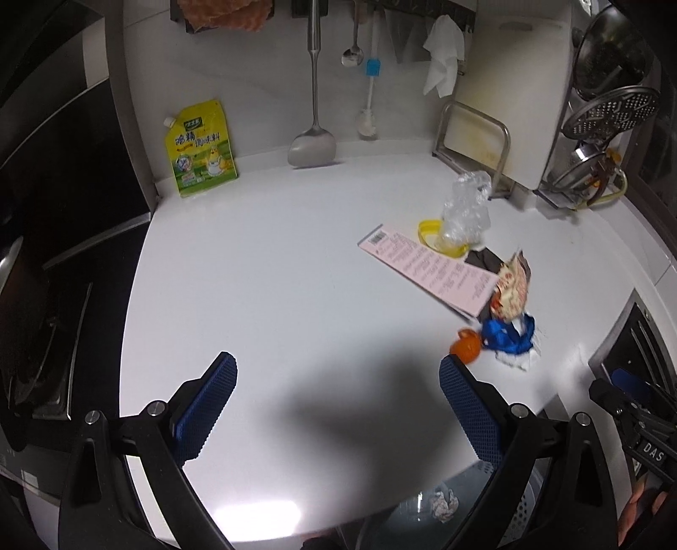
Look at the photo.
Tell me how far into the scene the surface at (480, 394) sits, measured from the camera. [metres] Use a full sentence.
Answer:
The camera's distance to the surface at (480, 394) comes out to 0.075 m.
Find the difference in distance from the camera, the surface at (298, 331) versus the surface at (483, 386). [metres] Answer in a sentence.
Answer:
Behind the surface at (483, 386), at a greater camera distance, sits the surface at (298, 331), by 0.184 m.
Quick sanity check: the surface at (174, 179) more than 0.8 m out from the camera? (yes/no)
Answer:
no
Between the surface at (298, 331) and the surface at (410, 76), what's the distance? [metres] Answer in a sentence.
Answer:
A string stretched from the surface at (298, 331) to the surface at (410, 76) would measure 0.564 m.
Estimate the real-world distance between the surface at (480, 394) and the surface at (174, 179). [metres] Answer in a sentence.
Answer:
The surface at (480, 394) and the surface at (174, 179) are 0.577 m apart.
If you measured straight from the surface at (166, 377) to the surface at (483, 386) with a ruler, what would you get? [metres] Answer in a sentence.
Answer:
A straight line from the surface at (166, 377) to the surface at (483, 386) would be 0.279 m long.
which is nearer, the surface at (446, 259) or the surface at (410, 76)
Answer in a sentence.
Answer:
When the surface at (446, 259) and the surface at (410, 76) are compared by distance to the camera, the closer is the surface at (446, 259).
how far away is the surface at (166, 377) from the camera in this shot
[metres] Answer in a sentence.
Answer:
From the look of it, the surface at (166, 377) is 0.216 m from the camera.
